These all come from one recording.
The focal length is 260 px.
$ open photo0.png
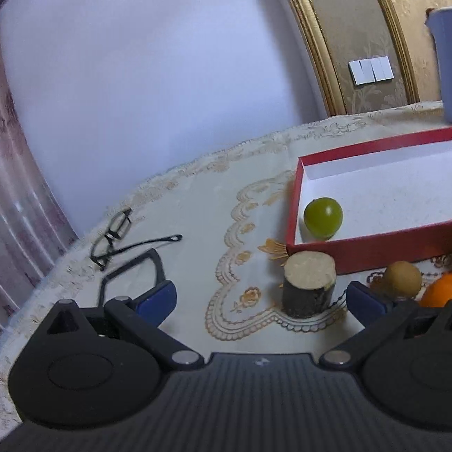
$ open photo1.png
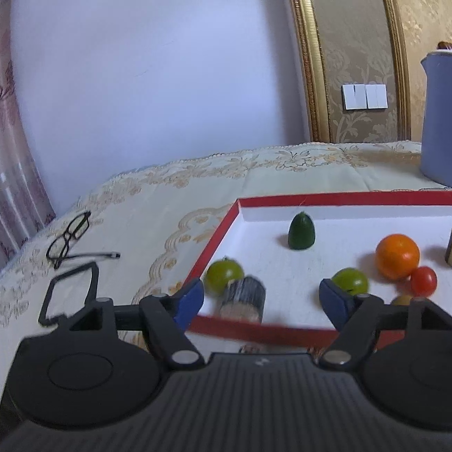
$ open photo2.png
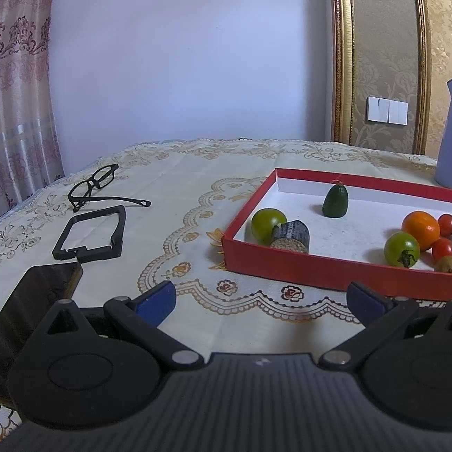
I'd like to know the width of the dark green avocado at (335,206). 0.029 m
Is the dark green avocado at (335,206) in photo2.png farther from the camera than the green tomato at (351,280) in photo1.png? Yes
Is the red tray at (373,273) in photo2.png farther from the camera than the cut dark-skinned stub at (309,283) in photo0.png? Yes
